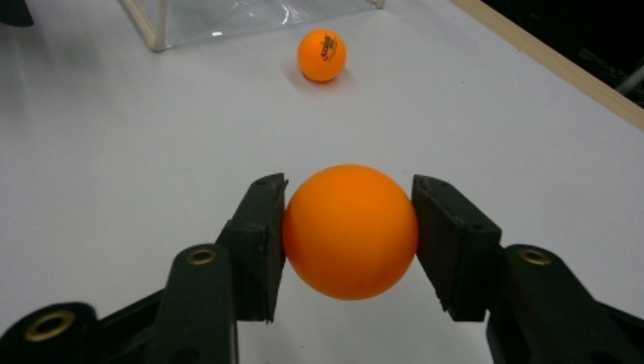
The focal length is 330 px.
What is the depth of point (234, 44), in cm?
29.0
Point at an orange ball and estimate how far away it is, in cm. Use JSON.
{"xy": [350, 231], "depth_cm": 7.9}
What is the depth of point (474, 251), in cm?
7.0
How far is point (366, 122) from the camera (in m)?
0.258
